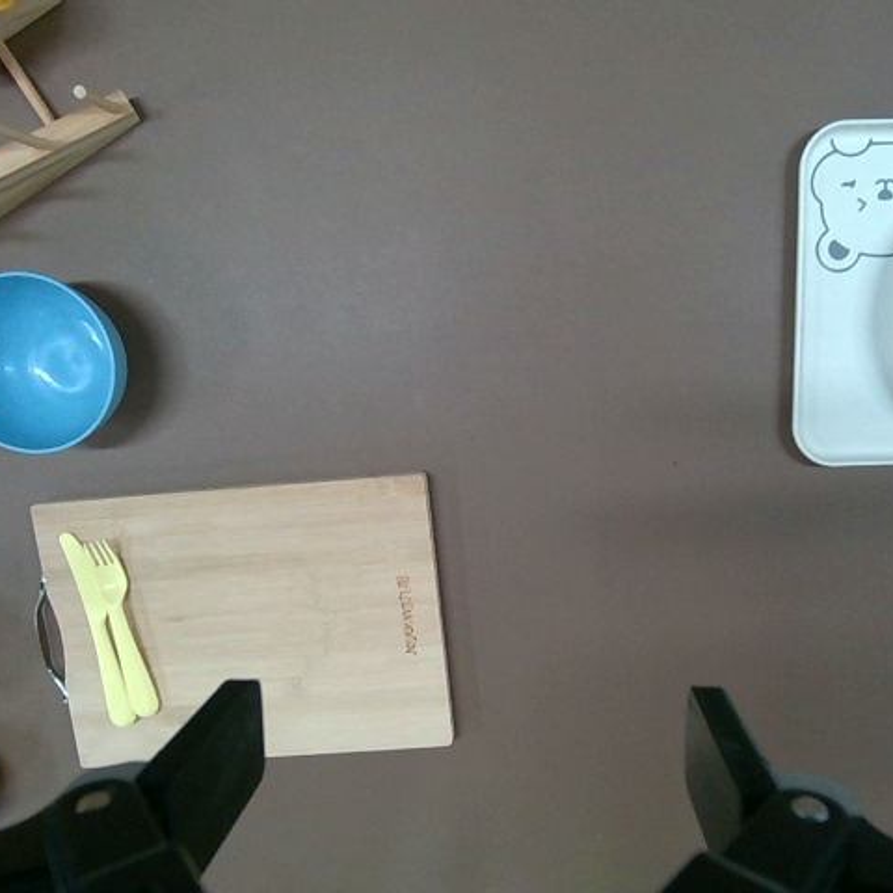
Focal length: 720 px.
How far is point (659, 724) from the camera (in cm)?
62.6
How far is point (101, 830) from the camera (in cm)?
9.7
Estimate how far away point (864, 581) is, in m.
0.605
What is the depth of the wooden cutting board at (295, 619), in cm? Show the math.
Physical size ≈ 32.2 cm
Edge pixels: (62, 639), (439, 608)
Size in pixels = √((439 − 62)² + (639 − 608)²) = 378 px
Depth = focal length × physical size ÷ size in pixels = 720 × 32.2 ÷ 378 = 61.3 cm
